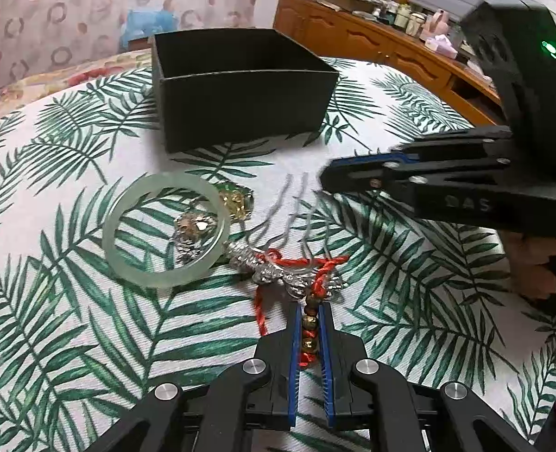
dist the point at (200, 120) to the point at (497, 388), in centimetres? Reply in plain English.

The point at (200, 120) and the point at (497, 388) are 25.2 centimetres apart.

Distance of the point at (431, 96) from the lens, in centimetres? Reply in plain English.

The point at (431, 96) is at a depth of 37.9 centimetres.

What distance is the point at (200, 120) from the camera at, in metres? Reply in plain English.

The point at (200, 120) appears at a camera distance of 0.175 metres.

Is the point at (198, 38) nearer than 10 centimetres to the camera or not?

no

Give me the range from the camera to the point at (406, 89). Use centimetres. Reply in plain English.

In this image, the depth of the point at (406, 89) is roughly 36.5 centimetres.

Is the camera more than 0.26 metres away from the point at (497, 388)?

no

